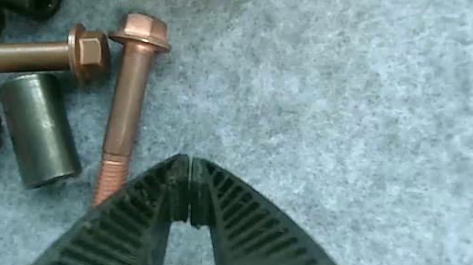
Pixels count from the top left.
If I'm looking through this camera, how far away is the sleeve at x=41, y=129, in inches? It's about 5.1 inches away.
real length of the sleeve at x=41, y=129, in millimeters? I'd say 35 millimeters.
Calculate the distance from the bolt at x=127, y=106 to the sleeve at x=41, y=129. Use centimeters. Just about 2.8 centimeters.
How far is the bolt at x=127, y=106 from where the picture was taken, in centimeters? It's 12.7 centimeters away.
